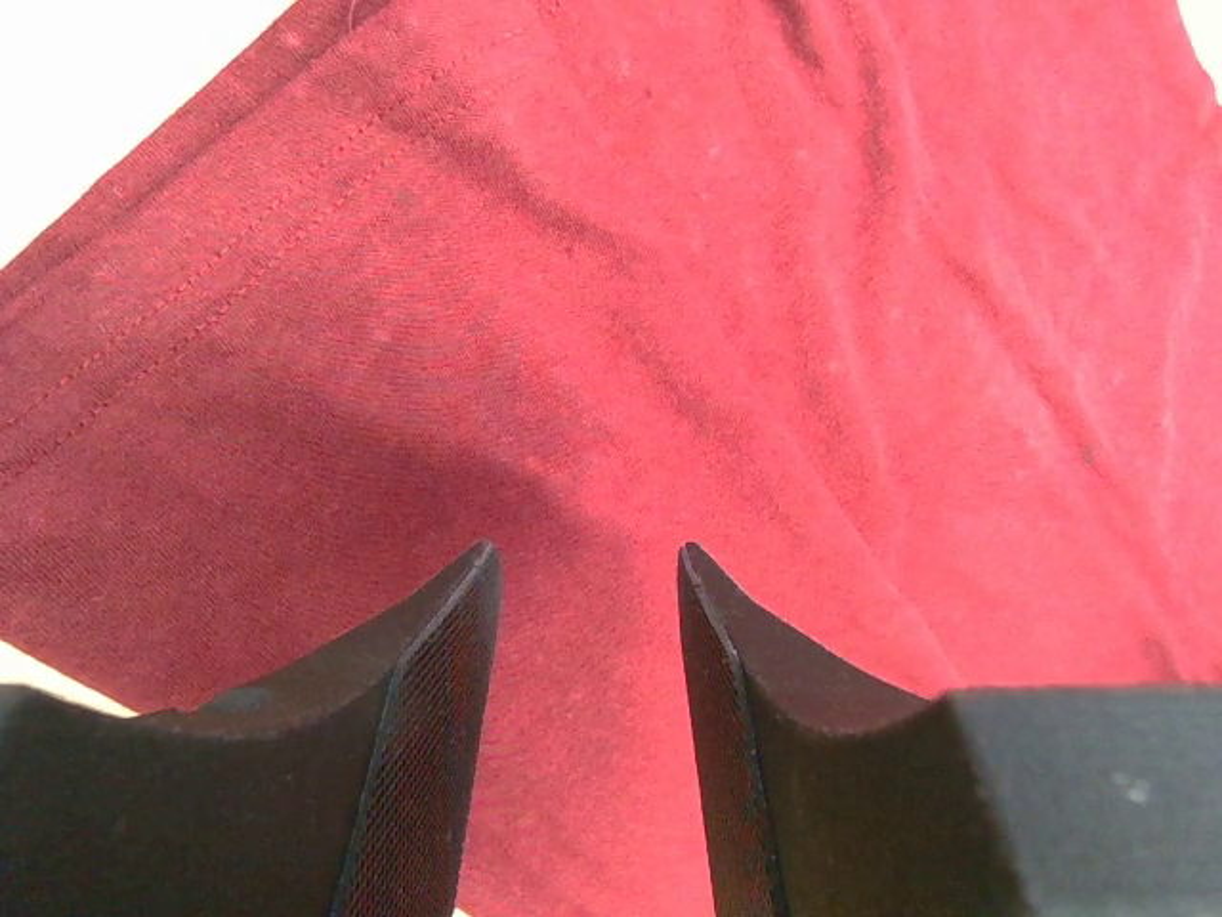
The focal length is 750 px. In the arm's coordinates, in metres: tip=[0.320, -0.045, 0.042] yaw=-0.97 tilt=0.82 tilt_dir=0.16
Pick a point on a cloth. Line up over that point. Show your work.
Cloth: pixel (764, 287)
Spot straight below the gripper: (544, 534)
Error right in the image ~ 0.057 m
Error up in the image ~ 0.057 m
Image right, in the arm's axes = (cos(yaw), sin(yaw)) = (cos(-0.97), sin(-0.97)) = (0.565, -0.825)
Image up, in the arm's axes = (-sin(yaw), cos(yaw)) = (0.825, 0.565)
Move = error right * image right + error up * image up = 0.057 * (0.565, -0.825) + 0.057 * (0.825, 0.565) = (0.079, -0.015) m
Goal = tip + move = (0.320, -0.045) + (0.079, -0.015) = (0.399, -0.060) m
Length of the move = sqrt(0.079**2 + (-0.015)**2) = 0.080 m
Lined up already (within 0.02 m)? 0.080 >= 0.02, so no
